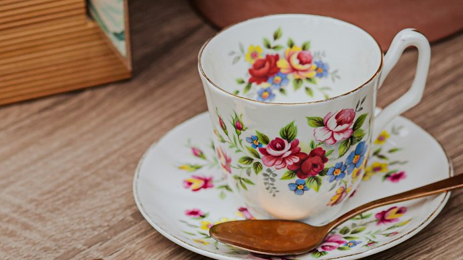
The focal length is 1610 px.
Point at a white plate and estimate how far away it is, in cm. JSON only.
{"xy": [212, 195], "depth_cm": 71.9}
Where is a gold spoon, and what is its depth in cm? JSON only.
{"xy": [315, 236], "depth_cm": 68.1}
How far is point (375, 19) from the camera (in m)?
0.81
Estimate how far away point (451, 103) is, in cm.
79.2
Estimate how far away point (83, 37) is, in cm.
79.9
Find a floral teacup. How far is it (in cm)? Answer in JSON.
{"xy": [301, 106], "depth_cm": 65.3}
